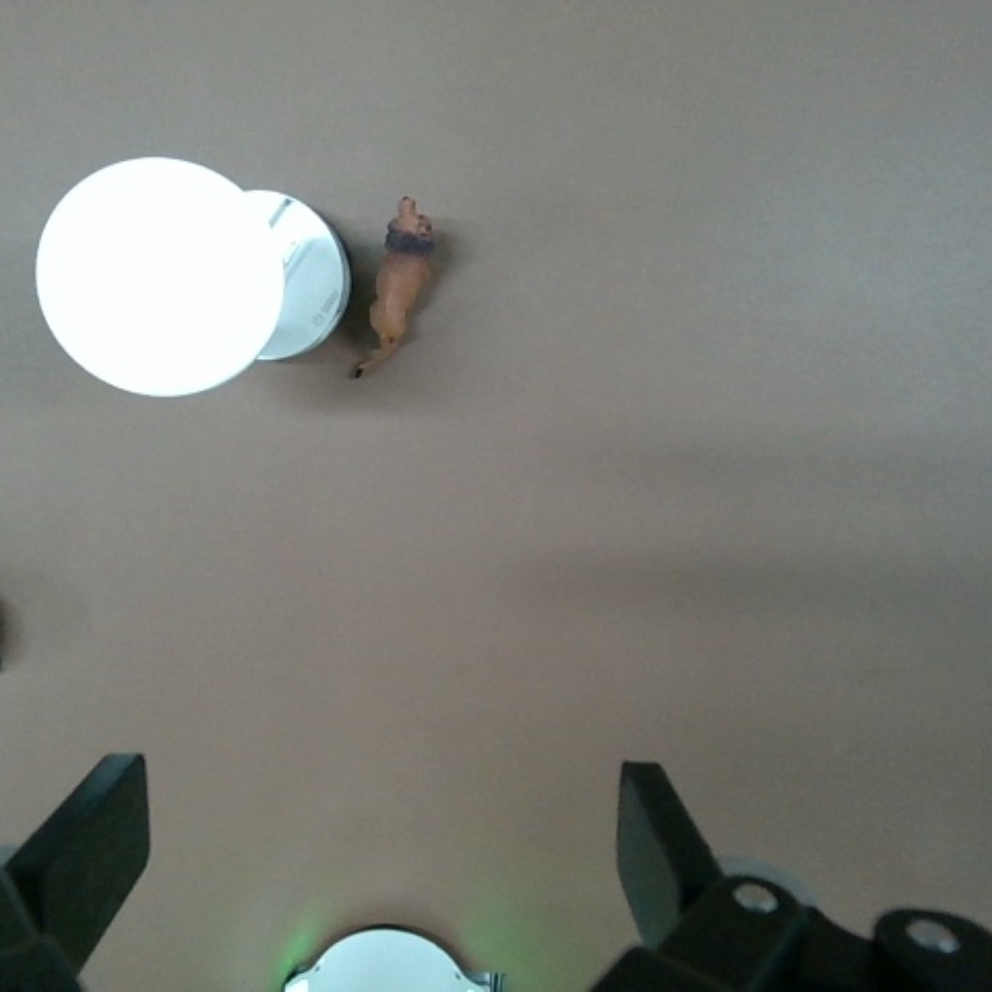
<question>Figure out if the end effector must move up or down in its own image frame to point at the tiny orange-brown lion statue at (x=401, y=277).</question>
<answer>up</answer>
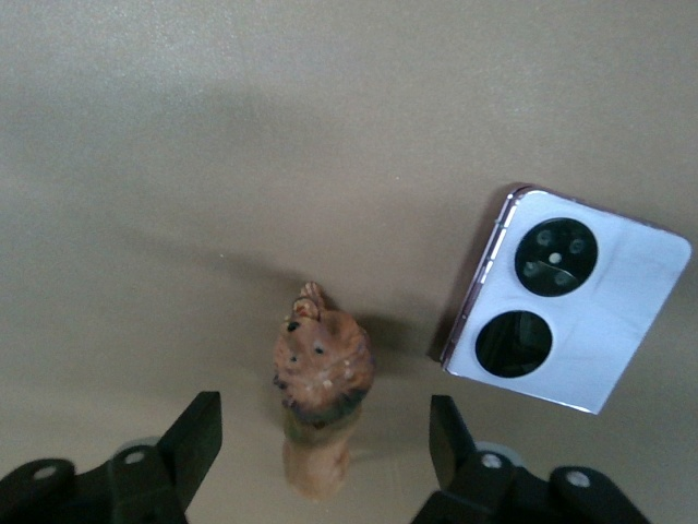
<question>Figure out if the end effector must move up or down in its own image frame to point at the phone at (x=573, y=283).</question>
<answer>up</answer>
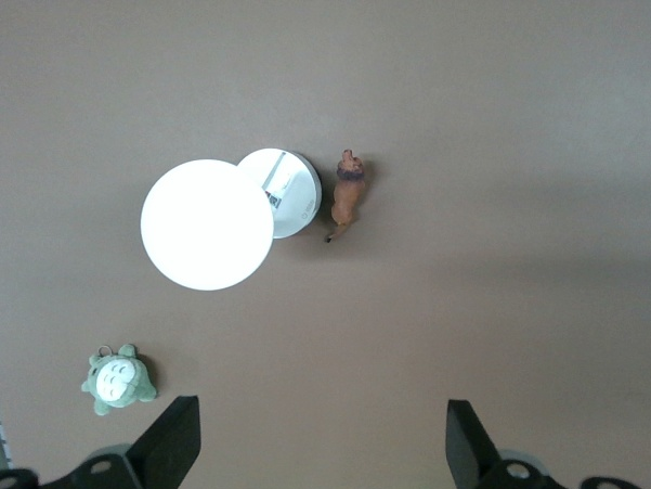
<question>Figure out if the end effector must move up or down in its own image frame to point at the tiny orange-brown lion statue at (x=350, y=187).</question>
<answer>up</answer>
